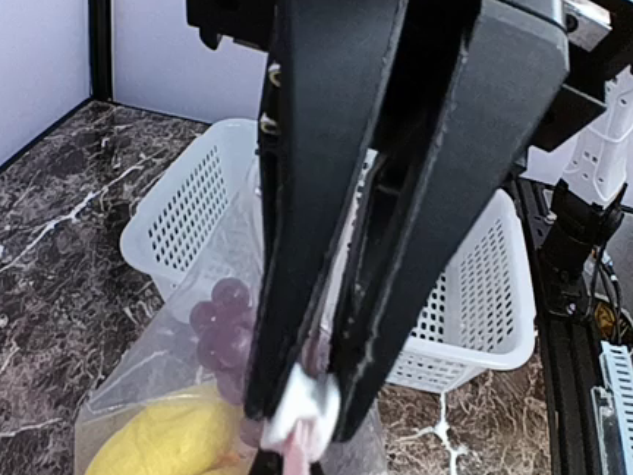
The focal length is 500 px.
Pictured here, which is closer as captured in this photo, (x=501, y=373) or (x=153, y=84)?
(x=501, y=373)

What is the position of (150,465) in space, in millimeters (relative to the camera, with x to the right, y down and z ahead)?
(-85, 122, 239)

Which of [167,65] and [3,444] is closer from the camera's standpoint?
[3,444]

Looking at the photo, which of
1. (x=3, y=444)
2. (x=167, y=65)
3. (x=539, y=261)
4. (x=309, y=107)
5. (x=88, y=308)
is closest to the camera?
(x=309, y=107)

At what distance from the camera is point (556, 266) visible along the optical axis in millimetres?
588

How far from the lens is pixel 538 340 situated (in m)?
0.518

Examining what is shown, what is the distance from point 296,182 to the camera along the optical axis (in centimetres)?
7.5

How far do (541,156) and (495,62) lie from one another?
783 mm

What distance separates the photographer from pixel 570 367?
1.634ft

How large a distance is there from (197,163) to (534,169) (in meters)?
0.569

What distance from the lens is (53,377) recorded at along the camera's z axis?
38.8 centimetres

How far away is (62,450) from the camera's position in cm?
34.0

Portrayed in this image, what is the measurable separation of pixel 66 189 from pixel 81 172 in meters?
0.041

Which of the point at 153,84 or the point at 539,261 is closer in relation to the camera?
the point at 539,261

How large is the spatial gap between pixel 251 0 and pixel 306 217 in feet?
0.163

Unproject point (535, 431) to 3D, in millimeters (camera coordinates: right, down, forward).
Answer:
(211, 187, 429)

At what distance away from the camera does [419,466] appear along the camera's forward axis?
15.36 inches

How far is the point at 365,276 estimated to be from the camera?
0.087 meters

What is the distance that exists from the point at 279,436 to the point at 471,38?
71mm

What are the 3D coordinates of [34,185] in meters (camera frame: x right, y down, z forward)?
(-0.362, -0.062, 0.574)

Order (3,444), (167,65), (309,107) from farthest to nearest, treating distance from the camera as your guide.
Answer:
(167,65) → (3,444) → (309,107)

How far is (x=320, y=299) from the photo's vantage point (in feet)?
0.265

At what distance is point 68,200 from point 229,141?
0.217 metres
